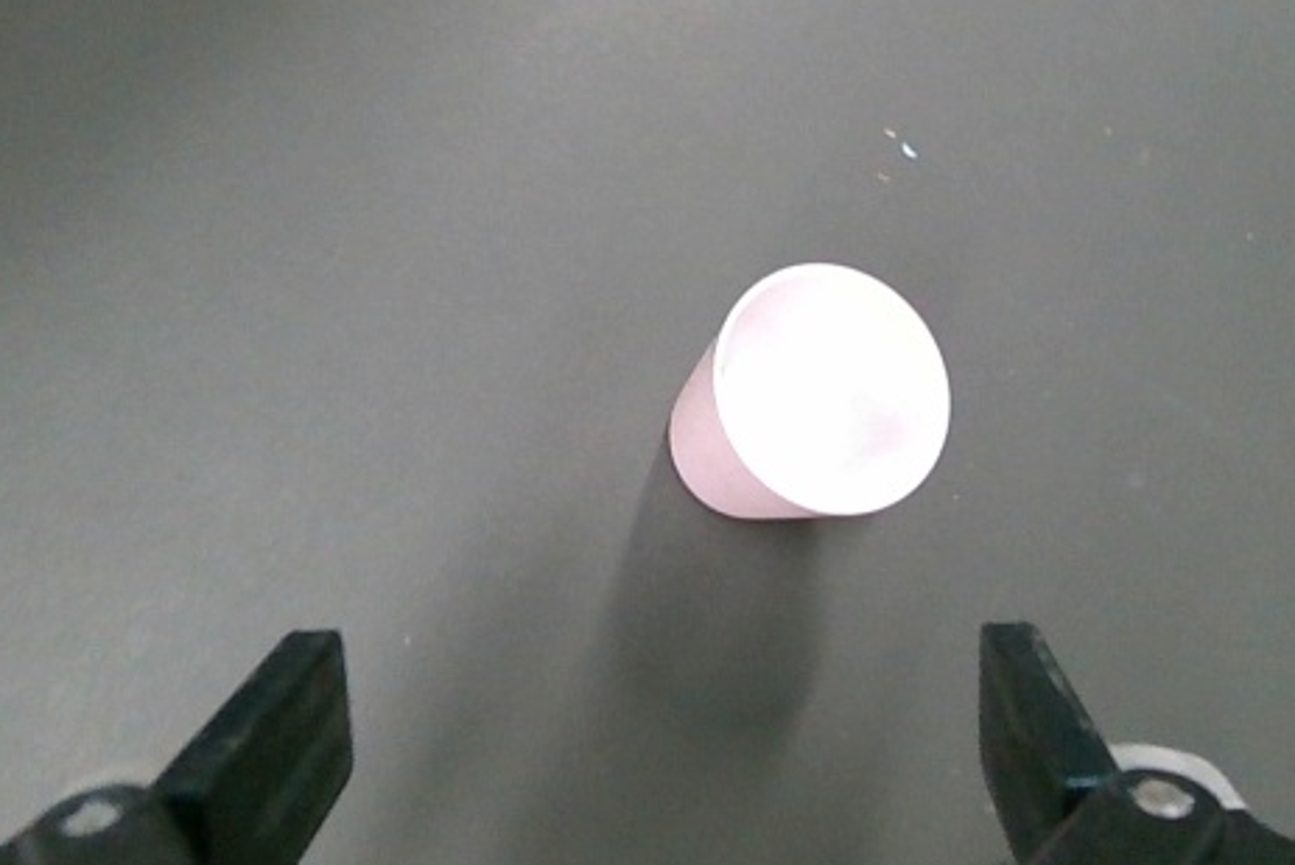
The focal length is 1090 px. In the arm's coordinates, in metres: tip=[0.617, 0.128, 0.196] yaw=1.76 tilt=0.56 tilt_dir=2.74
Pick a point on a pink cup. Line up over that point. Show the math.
Pink cup: at (812, 410)
Going straight down, the gripper lands at: (505, 707)
Error right in the image ≈ 0.085 m
Error up in the image ≈ 0.087 m
Image right, in the arm's axes = (cos(yaw), sin(yaw)) = (cos(1.76), sin(1.76)) = (-0.188, 0.982)
Image up, in the arm's axes = (-sin(yaw), cos(yaw)) = (-0.982, -0.188)
Move = error right × image right + error up × image up = 0.085 × (-0.188, 0.982) + 0.087 × (-0.982, -0.188) = (-0.101, 0.067) m
New position = tip + move = (0.617, 0.128) + (-0.101, 0.067) = (0.516, 0.195) m
Length of the move = √((-0.101)² + 0.067²) = 0.121 m
Lined up before moving (within 0.02 m)? 0.121 ≥ 0.02, so no
